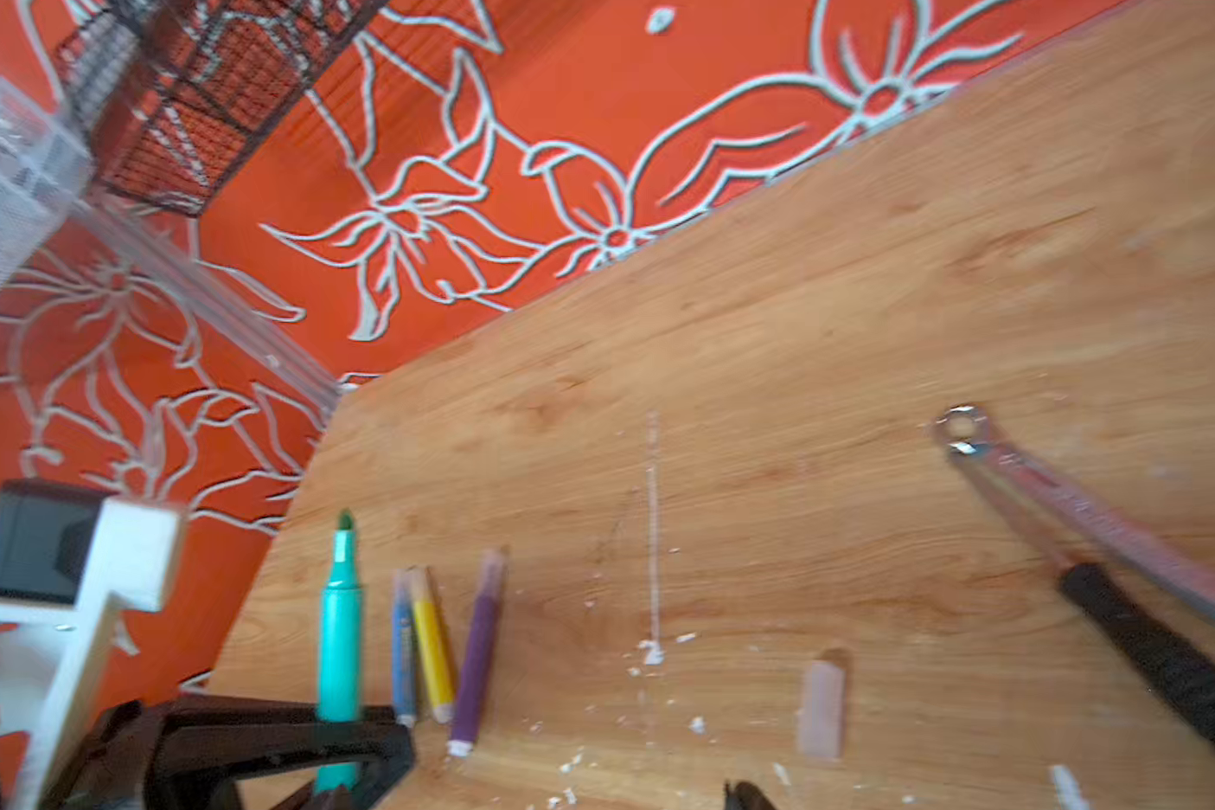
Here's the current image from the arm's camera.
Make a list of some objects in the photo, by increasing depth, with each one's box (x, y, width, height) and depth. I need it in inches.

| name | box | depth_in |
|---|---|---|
| white eraser | [796, 658, 51, 102] | 9.7 |
| purple marker | [448, 550, 59, 207] | 15.3 |
| yellow marker | [408, 567, 47, 157] | 16.2 |

